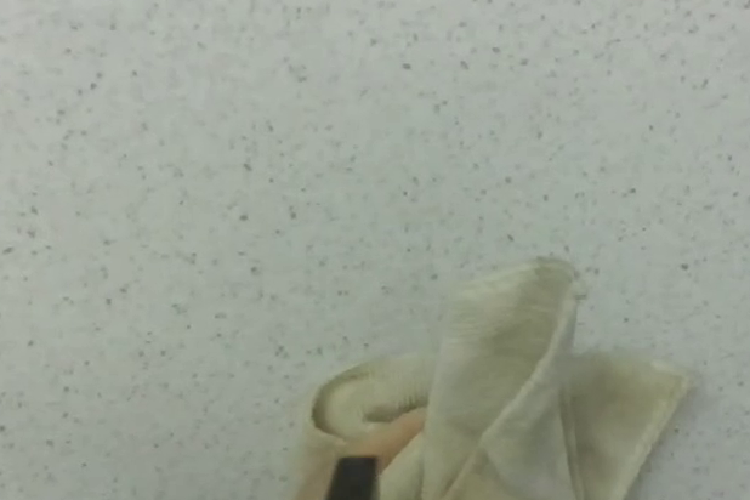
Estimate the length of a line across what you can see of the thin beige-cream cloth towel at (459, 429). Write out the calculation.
Actual span ≈ 12.3 cm
Edge pixels: (334, 377), (624, 497)
Span in the image = √((624 - 334)² + (497 - 377)²) = 314 px
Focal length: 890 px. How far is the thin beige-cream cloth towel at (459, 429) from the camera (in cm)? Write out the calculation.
Distance = focal length · actual span / span in the image = 890 · 12.3 / 314 = 34.9 cm
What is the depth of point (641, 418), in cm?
34.3
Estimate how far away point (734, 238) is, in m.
0.326
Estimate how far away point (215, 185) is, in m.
0.308
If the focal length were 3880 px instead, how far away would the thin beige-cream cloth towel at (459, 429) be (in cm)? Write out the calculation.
Distance = focal length · actual span / span in the image = 3880 · 12.3 / 314 = 152.0 cm
